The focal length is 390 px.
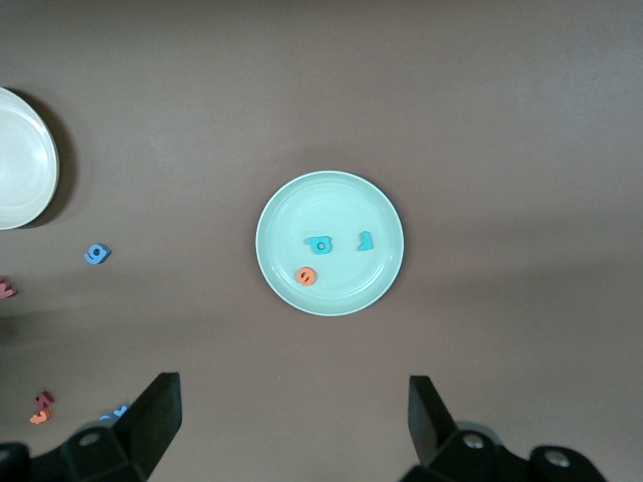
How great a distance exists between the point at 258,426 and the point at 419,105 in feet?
1.751

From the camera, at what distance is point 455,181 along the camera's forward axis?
0.519m

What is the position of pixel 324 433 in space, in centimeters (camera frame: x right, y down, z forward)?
(0.0, 30.0, 60.8)

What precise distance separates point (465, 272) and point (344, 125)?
10.34 inches

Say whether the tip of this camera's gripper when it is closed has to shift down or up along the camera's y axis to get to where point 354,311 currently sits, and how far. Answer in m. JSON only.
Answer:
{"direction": "down", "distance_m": 0.036}

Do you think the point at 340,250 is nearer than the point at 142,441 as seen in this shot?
No

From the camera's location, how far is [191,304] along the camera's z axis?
22.87 inches

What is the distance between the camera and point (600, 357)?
55.0 cm

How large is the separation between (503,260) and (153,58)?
549mm

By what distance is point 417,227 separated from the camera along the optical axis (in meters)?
0.534

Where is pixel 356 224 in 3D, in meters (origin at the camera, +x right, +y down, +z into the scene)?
(0.044, -0.025, 0.534)

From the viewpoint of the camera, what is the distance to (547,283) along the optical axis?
0.535m

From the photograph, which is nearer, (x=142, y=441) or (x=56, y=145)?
(x=142, y=441)

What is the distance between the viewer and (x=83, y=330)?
1.980 feet

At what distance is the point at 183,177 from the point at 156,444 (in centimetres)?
46.8

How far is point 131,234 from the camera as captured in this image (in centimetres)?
56.7

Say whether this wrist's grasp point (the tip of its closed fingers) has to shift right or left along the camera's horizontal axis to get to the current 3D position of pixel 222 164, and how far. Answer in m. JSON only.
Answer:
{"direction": "left", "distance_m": 0.129}

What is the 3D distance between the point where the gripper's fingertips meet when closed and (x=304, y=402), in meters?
0.475

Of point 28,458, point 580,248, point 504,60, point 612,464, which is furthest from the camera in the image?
point 612,464

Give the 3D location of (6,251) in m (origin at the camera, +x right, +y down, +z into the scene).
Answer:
(-0.484, 0.014, 0.586)

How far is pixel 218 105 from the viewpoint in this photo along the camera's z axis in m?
0.522

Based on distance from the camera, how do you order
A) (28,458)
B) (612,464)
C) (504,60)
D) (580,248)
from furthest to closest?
(612,464) > (580,248) > (504,60) > (28,458)

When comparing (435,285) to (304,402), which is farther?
(304,402)

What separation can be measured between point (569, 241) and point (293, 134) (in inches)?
15.73

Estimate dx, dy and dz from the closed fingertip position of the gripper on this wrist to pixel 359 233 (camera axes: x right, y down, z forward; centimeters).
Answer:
(5.9, -7.2, 37.3)

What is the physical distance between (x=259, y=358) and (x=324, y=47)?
17.68 inches

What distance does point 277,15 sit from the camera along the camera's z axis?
19.48 inches
